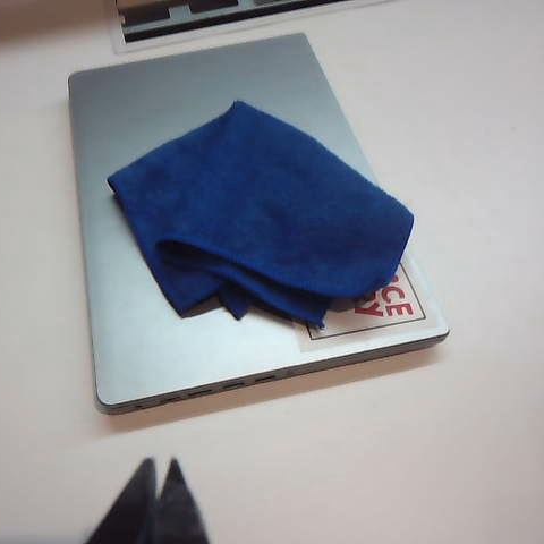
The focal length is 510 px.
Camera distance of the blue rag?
346 millimeters

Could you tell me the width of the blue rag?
160 millimeters

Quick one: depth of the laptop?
348 millimeters

